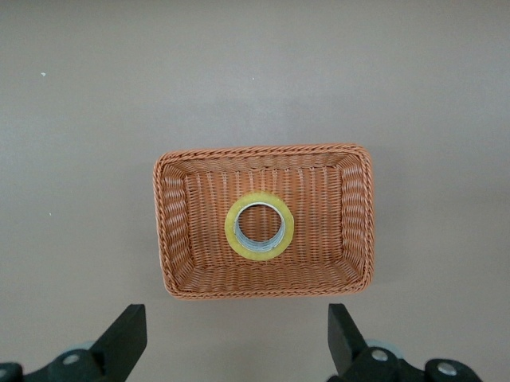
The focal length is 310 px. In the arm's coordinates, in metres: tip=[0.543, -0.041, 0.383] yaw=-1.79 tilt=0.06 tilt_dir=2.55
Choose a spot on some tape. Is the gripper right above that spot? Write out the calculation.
Tape: pixel (259, 251)
Where the gripper would land: (255, 202)
Offset right in the image ≈ 0.004 m
Offset up in the image ≈ -0.083 m
Image right, in the arm's axes = (cos(yaw), sin(yaw)) = (cos(-1.79), sin(-1.79)) = (-0.217, -0.976)
Image up, in the arm's axes = (-sin(yaw), cos(yaw)) = (0.976, -0.217)
Move = offset right × image right + offset up × image up = 0.004 × (-0.217, -0.976) + (-0.083) × (0.976, -0.217) = (-0.082, 0.014) m
New position = tip + move = (0.543, -0.041) + (-0.082, 0.014) = (0.461, -0.027) m
Length of the move = √((-0.082)² + 0.014²) = 0.083 m
Lined up (within 0.02 m)? 0.083 ≥ 0.02, so no
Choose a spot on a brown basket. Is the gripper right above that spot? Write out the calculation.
Brown basket: pixel (323, 181)
Where the gripper would land: (255, 202)
Offset right in the image ≈ 0.117 m
Offset up in the image ≈ 0.028 m
Image right, in the arm's axes = (cos(yaw), sin(yaw)) = (cos(-1.79), sin(-1.79)) = (-0.217, -0.976)
Image up, in the arm's axes = (-sin(yaw), cos(yaw)) = (0.976, -0.217)
Move = offset right × image right + offset up × image up = 0.117 × (-0.217, -0.976) + 0.028 × (0.976, -0.217) = (0.002, -0.120) m
New position = tip + move = (0.543, -0.041) + (0.002, -0.120) = (0.545, -0.161) m
Length of the move = √(0.002² + (-0.120)²) = 0.120 m
Lined up (within 0.02 m)? 0.120 ≥ 0.02, so no
